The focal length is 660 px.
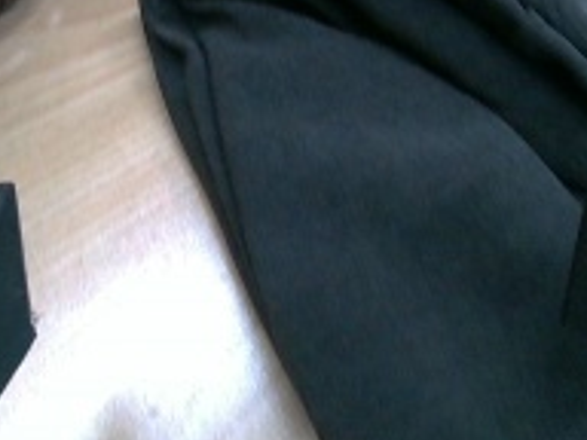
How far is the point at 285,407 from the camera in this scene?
0.457 ft

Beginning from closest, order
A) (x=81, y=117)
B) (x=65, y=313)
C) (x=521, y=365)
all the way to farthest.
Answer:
(x=521, y=365), (x=65, y=313), (x=81, y=117)

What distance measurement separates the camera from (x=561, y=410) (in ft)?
0.387

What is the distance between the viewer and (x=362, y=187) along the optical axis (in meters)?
0.145

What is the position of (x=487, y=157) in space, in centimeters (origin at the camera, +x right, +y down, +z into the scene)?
(4.1, -1.3, 14.4)

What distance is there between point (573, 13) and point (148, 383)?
0.390ft

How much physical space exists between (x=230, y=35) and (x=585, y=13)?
8.1cm

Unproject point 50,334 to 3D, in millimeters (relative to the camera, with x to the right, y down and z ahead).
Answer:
(-54, 25, 142)

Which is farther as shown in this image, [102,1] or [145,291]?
[102,1]

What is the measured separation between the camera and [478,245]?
13.5cm

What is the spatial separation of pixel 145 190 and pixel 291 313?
0.168 ft

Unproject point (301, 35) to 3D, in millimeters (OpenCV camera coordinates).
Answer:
(2, -46, 165)

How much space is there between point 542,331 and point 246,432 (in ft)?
0.204

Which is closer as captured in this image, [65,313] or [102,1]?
[65,313]

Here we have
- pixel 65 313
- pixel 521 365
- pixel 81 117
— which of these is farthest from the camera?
pixel 81 117

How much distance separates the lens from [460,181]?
5.54 inches

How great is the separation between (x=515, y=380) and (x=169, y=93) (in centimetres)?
10.6

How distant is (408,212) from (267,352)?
0.140ft

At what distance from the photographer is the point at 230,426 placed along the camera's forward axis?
13.7cm

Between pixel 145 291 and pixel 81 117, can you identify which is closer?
pixel 145 291

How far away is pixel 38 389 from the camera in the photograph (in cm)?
13.6

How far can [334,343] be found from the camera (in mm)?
132

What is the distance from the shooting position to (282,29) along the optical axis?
16.6 centimetres
